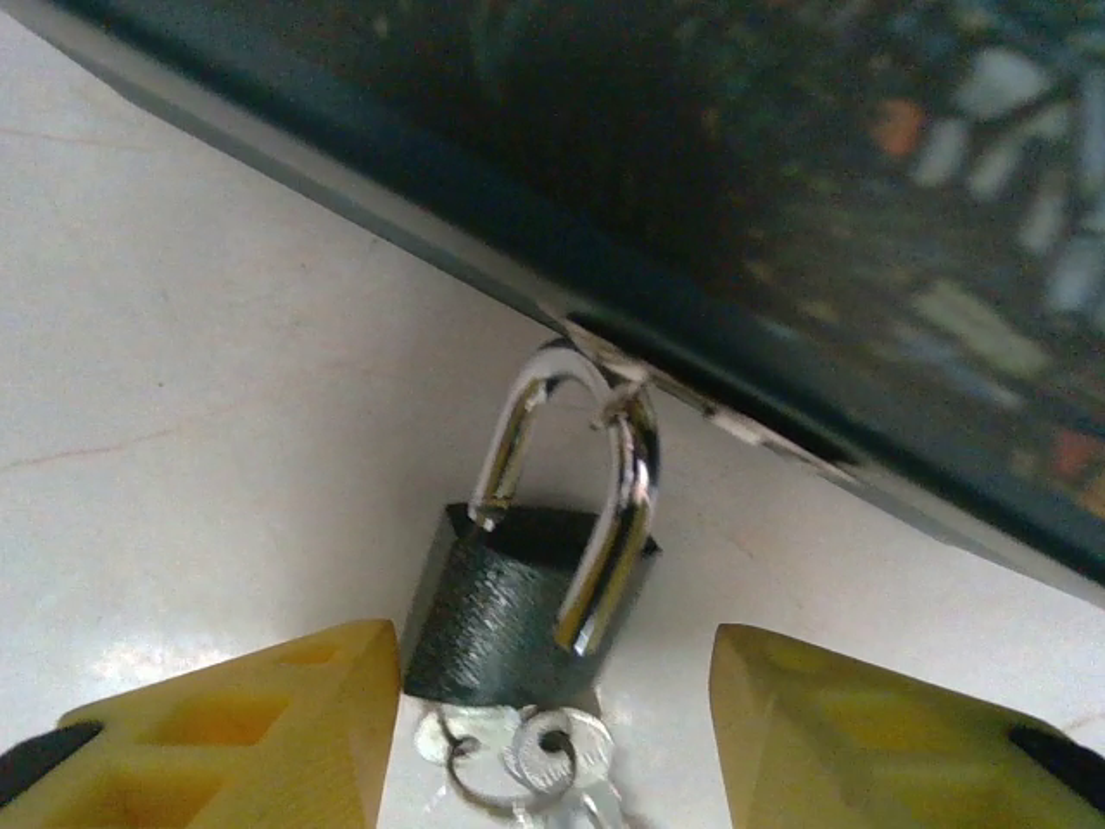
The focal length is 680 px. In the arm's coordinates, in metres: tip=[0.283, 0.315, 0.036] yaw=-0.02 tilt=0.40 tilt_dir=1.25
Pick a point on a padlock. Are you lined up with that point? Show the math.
Padlock: pixel (511, 605)
Going straight down, the gripper lands at: (559, 657)
Error right in the picture ≈ -0.007 m
Error up in the picture ≈ 0.009 m
Picture right, in the arm's axes = (cos(yaw), sin(yaw)) = (cos(-0.02), sin(-0.02)) = (1.000, -0.020)
Picture up, in the arm's axes = (-sin(yaw), cos(yaw)) = (0.020, 1.000)
Move = error right · picture right + error up · picture up = -0.007 · (1.000, -0.020) + 0.009 · (0.020, 1.000) = (-0.007, 0.009) m
New position = tip + move = (0.283, 0.315) + (-0.007, 0.009) = (0.276, 0.324) m
Length of the move = √((-0.007)² + 0.009²) = 0.011 m
Lined up (within 0.02 m)? 0.011 < 0.02, so yes
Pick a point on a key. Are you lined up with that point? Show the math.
Key: pixel (561, 757)
Going straight down, the gripper lands at: (559, 657)
Error right in the picture ≈ 0.001 m
Error up in the picture ≈ -0.020 m
Picture right, in the arm's axes = (cos(yaw), sin(yaw)) = (cos(-0.02), sin(-0.02)) = (1.000, -0.020)
Picture up, in the arm's axes = (-sin(yaw), cos(yaw)) = (0.020, 1.000)
Move = error right · picture right + error up · picture up = 0.001 · (1.000, -0.020) + (-0.020) · (0.020, 1.000) = (0.001, -0.020) m
New position = tip + move = (0.283, 0.315) + (0.001, -0.020) = (0.284, 0.295) m
Length of the move = √(0.001² + (-0.020)²) = 0.02002 m
Lined up (within 0.02 m)? 0.02002 ≥ 0.02, so no
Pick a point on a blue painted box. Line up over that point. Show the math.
Blue painted box: pixel (777, 208)
Going straight down, the gripper lands at: (559, 657)
Error right in the picture ≈ 0.003 m
Error up in the picture ≈ 0.050 m
Picture right, in the arm's axes = (cos(yaw), sin(yaw)) = (cos(-0.02), sin(-0.02)) = (1.000, -0.020)
Picture up, in the arm's axes = (-sin(yaw), cos(yaw)) = (0.020, 1.000)
Move = error right · picture right + error up · picture up = 0.003 · (1.000, -0.020) + 0.050 · (0.020, 1.000) = (0.004, 0.050) m
New position = tip + move = (0.283, 0.315) + (0.004, 0.050) = (0.287, 0.365) m
Length of the move = √(0.004² + 0.050²) = 0.050 m
Lined up already (within 0.02 m)? 0.050 ≥ 0.02, so no
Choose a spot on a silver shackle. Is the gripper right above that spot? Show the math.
Silver shackle: pixel (620, 467)
Going straight down, the gripper lands at: (559, 657)
Error right in the picture ≈ 0.002 m
Error up in the picture ≈ 0.031 m
Picture right, in the arm's axes = (cos(yaw), sin(yaw)) = (cos(-0.02), sin(-0.02)) = (1.000, -0.020)
Picture up, in the arm's axes = (-sin(yaw), cos(yaw)) = (0.020, 1.000)
Move = error right · picture right + error up · picture up = 0.002 · (1.000, -0.020) + 0.031 · (0.020, 1.000) = (0.003, 0.031) m
New position = tip + move = (0.283, 0.315) + (0.003, 0.031) = (0.286, 0.346) m
Length of the move = √(0.003² + 0.031²) = 0.031 m
Lined up (within 0.02 m)? 0.031 ≥ 0.02, so no
